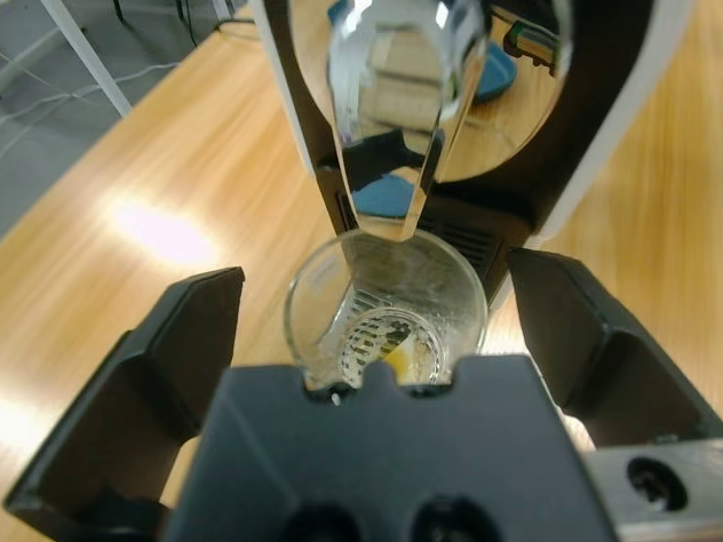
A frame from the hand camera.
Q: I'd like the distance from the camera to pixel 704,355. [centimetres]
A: Approx. 19.7 cm.
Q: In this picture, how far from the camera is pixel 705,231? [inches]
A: Approx. 9.4 in.
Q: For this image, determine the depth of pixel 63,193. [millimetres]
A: Approx. 325 mm.
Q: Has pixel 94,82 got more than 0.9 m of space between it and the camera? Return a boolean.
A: True
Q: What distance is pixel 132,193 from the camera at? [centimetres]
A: Approx. 31.6 cm.
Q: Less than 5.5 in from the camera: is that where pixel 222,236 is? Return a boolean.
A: False
